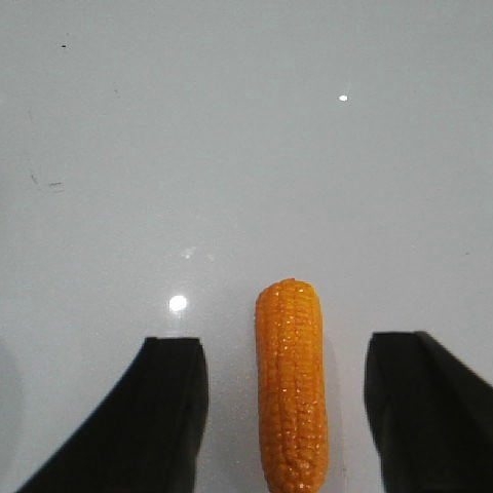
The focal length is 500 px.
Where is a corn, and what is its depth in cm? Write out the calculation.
Location: (289, 313)
Opposite edges: (259, 387), (323, 385)
Size in the image = √((323 - 259)² + (387 - 385)²) = 64 px
True size ≈ 3.8 cm
Distance from the camera = focal length · true size / size in the image = 500 · 3.8 / 64 = 29.7 cm
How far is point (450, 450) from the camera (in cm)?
8.2
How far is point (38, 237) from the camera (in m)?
0.413
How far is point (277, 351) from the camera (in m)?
0.303
